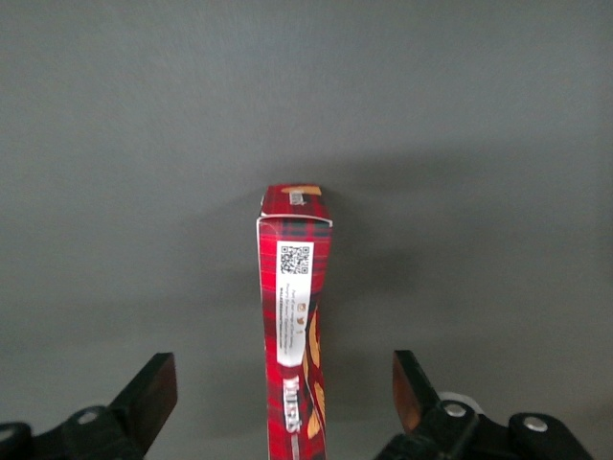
box in view: Yes
camera-to-can distance: Not in view
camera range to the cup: No cup visible
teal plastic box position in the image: Not in the image
farther one between pixel (x=91, y=431) and pixel (x=402, y=354): Pixel (x=402, y=354)
